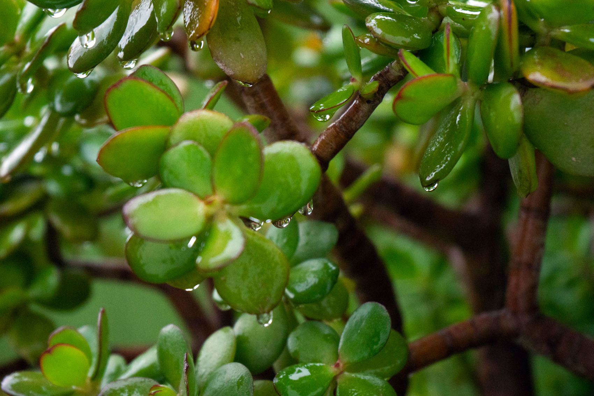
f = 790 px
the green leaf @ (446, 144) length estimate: 1.5 inches
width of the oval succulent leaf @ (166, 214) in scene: 0.7 inches
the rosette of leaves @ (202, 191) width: 2.6 inches
